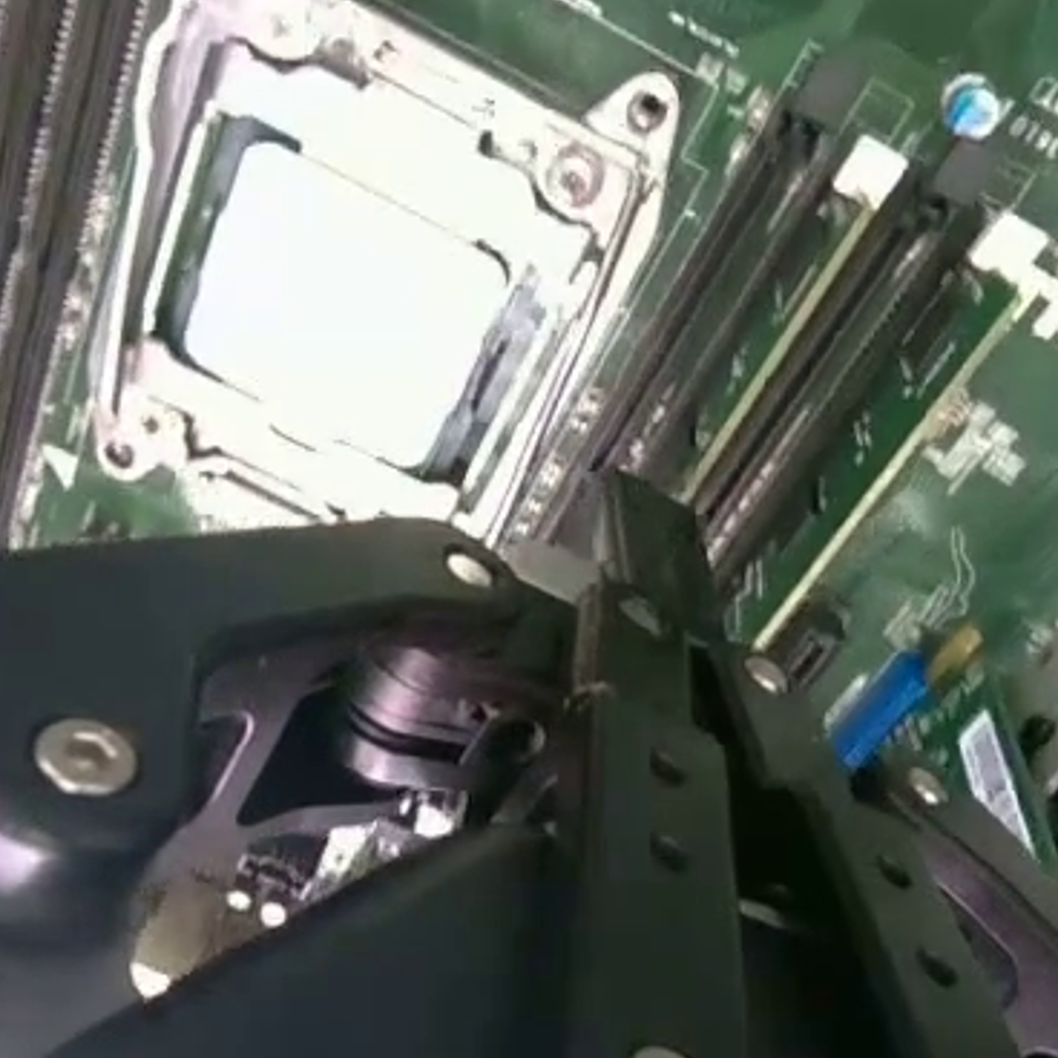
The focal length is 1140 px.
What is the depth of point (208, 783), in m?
0.096
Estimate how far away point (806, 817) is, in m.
0.103
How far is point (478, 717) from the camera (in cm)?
11.6
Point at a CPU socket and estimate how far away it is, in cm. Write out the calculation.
Position in the image: (380, 254)
Opposite edges: (123, 202), (593, 348)
Size in the image = √((593 − 123)² + (348 − 202)²) = 492 px
True size ≈ 7.7 cm
Depth = focal length × true size ÷ size in the image = 1140 × 7.7 ÷ 492 = 17.8 cm
